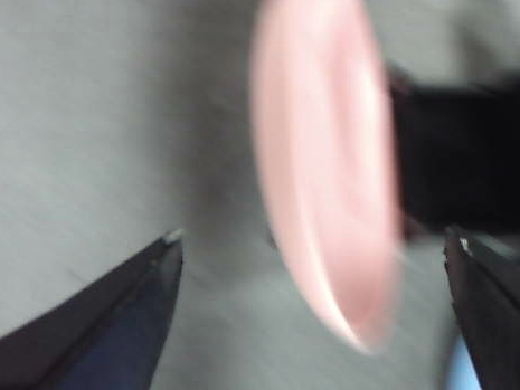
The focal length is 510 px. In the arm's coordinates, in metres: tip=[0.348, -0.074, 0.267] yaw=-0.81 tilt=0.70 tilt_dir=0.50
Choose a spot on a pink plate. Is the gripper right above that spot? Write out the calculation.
Pink plate: at (298, 150)
Going straight down, the gripper lands at: (241, 273)
Gap right in the picture: about 0.007 m
Gap up in the picture: about 0.043 m
Picture right, in the arm's axes = (cos(yaw), sin(yaw)) = (cos(-0.81), sin(-0.81)) = (0.689, -0.724)
Picture up, in the arm's axes = (-sin(yaw), cos(yaw)) = (0.724, 0.689)
Move = gap right * picture right + gap up * picture up = 0.007 * (0.689, -0.724) + 0.043 * (0.724, 0.689) = (0.036, 0.025) m
Target = tip + move = (0.348, -0.074) + (0.036, 0.025) = (0.384, -0.049) m
Distance to move = sqrt(0.036^2 + 0.025^2) = 0.044 m
Lined up (within 0.02 m)? 0.044 >= 0.02, so no
